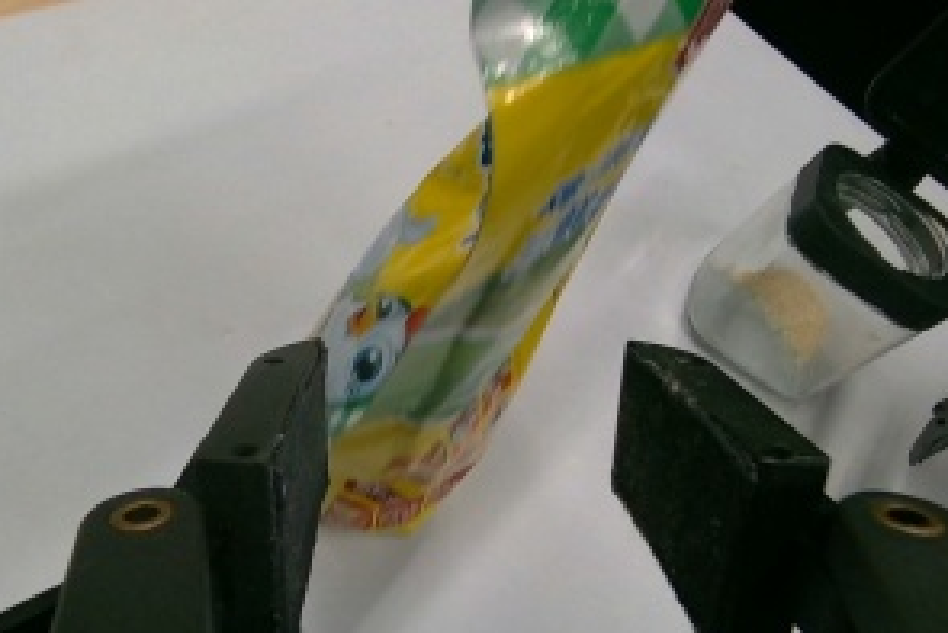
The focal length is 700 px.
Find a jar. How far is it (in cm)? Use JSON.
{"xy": [827, 281], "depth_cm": 27.8}
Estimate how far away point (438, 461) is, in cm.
19.3
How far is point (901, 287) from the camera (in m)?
0.265
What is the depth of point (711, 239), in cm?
37.9
